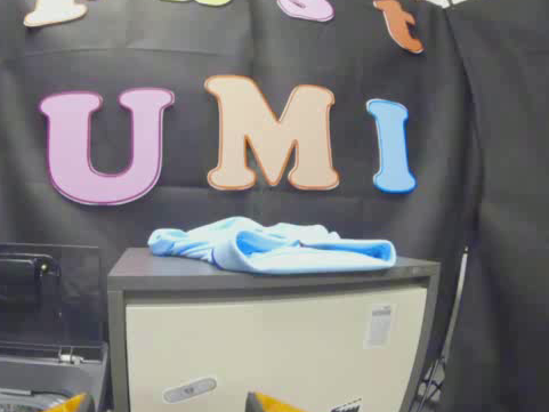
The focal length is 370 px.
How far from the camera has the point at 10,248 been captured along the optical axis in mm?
506

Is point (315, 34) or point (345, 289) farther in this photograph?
point (315, 34)

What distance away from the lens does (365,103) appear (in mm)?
980

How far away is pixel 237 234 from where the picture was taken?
363 millimetres

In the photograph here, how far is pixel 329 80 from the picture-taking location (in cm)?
94.3

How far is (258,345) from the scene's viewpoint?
1.174 feet

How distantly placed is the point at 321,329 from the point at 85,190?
2.038 feet

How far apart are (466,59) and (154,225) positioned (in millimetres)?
1309

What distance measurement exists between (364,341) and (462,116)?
105.7cm

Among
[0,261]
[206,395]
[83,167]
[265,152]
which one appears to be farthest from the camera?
[265,152]

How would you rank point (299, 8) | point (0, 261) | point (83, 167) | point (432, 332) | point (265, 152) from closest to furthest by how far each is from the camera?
point (0, 261)
point (83, 167)
point (265, 152)
point (299, 8)
point (432, 332)

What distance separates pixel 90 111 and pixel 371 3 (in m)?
0.979

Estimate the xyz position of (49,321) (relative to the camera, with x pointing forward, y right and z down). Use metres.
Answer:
(0.522, -0.375, 0.223)

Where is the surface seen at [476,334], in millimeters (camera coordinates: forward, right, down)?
(1134, 763, 483)

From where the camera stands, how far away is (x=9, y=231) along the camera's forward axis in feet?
2.250

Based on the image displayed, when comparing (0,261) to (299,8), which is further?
(299,8)

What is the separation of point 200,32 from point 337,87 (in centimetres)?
38.2

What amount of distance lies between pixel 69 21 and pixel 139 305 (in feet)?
2.742

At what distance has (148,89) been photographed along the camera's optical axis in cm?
77.1

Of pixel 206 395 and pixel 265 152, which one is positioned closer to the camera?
pixel 206 395

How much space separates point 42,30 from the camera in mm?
693

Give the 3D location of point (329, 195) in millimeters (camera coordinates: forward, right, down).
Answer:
(923, 137, -31)

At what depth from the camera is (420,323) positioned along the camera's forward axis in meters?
0.441
